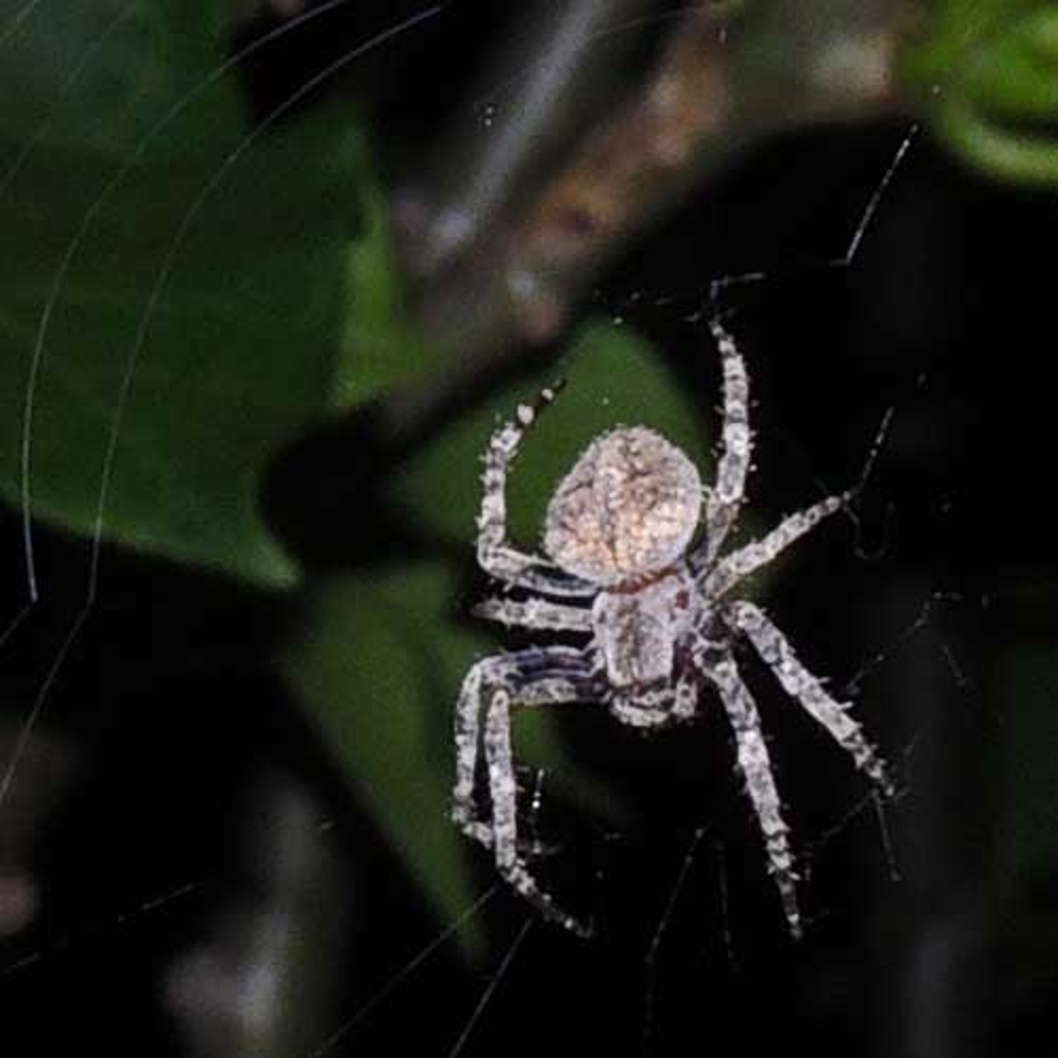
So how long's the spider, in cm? 3.5 centimeters.
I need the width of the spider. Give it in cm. 2.1 centimeters.
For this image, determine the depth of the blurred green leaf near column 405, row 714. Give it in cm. 19.2 centimeters.
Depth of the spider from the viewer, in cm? 21.7 centimeters.
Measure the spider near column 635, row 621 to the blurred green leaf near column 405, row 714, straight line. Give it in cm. 2.9 centimeters.
